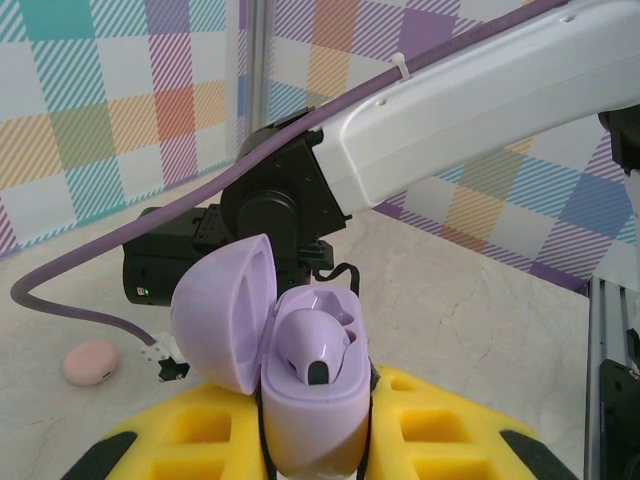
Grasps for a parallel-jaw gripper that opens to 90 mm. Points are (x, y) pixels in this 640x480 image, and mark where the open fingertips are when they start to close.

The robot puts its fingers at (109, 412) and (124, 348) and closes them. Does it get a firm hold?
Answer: No

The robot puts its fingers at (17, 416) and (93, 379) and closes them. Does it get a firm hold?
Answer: No

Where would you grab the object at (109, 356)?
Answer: [[53, 381], [129, 353]]

